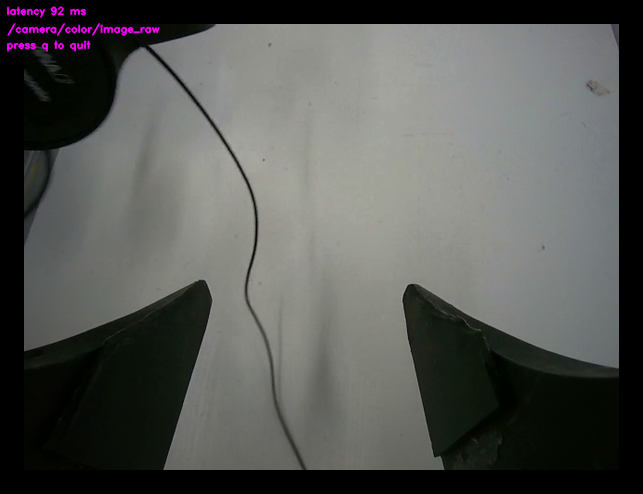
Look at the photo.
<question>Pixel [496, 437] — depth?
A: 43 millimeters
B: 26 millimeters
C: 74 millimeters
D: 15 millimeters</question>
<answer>C</answer>
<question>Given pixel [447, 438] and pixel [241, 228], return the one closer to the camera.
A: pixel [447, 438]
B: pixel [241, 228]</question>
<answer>A</answer>
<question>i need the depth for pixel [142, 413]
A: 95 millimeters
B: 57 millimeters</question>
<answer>A</answer>
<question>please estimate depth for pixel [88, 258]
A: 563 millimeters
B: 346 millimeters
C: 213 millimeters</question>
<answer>B</answer>
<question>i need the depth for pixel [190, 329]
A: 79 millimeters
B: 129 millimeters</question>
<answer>B</answer>
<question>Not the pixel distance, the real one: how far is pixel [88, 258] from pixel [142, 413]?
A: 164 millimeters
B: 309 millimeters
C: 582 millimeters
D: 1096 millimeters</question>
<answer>B</answer>
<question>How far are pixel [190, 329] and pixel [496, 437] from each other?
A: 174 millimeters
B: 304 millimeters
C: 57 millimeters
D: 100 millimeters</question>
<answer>D</answer>
